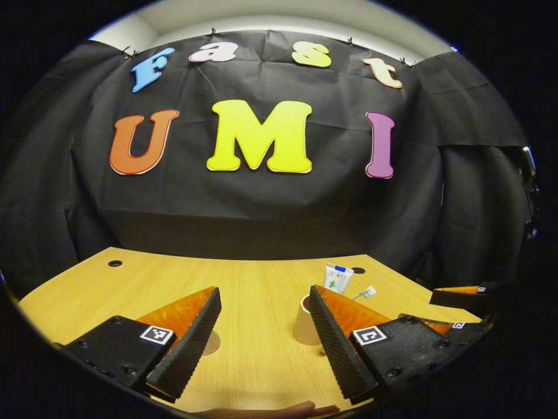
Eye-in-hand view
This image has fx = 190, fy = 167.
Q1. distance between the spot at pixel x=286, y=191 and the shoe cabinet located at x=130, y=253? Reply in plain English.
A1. I can't see the shoe cabinet here.

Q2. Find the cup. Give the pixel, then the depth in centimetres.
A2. x=304, y=329, 24.4 cm

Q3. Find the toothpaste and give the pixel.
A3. x=338, y=277

